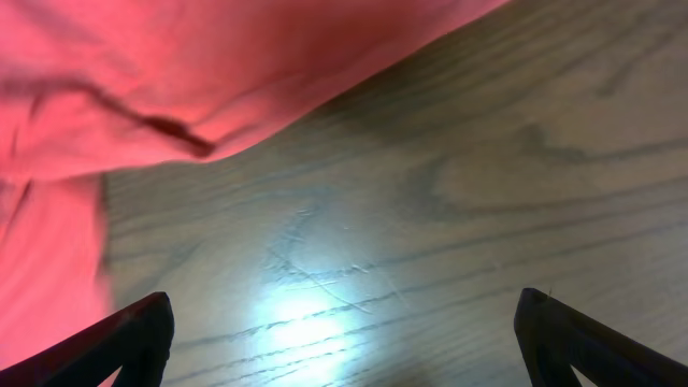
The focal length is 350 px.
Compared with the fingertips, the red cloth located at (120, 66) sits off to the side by 13.0 cm left.
